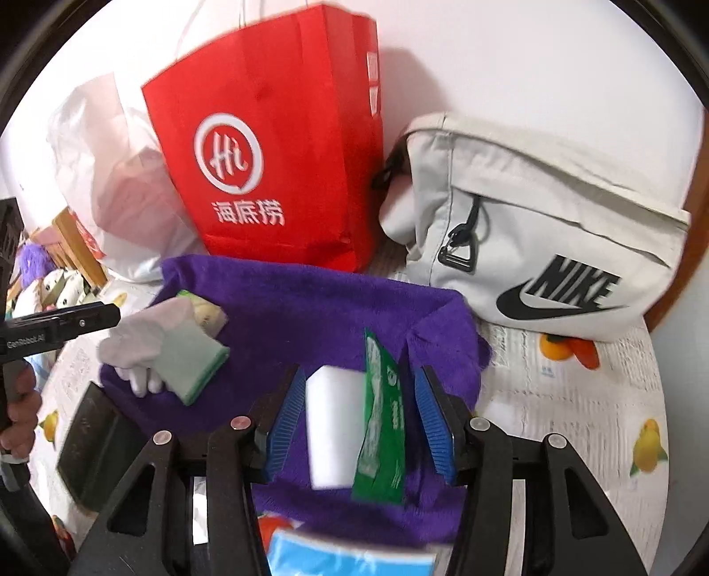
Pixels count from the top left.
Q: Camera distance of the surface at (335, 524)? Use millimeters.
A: 126 millimeters from the camera.
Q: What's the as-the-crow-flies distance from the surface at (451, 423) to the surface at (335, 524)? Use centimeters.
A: Close to 11.9 centimeters.
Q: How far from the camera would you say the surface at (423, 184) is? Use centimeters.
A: Looks like 20.8 centimeters.
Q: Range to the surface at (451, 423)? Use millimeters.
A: Around 75 millimeters.
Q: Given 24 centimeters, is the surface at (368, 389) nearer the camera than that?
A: yes
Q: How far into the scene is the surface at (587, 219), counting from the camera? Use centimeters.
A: The surface at (587, 219) sits about 15.6 centimeters away.
